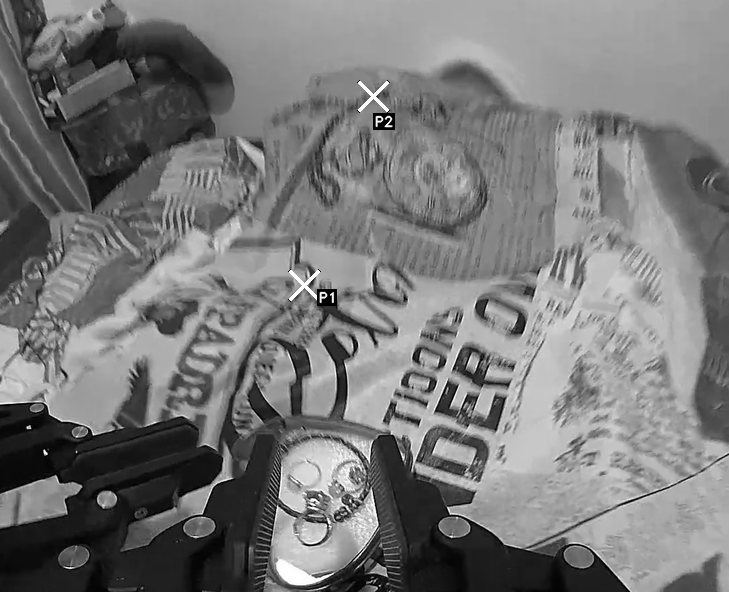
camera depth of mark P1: 439 mm
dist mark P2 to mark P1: 278 mm
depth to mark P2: 511 mm
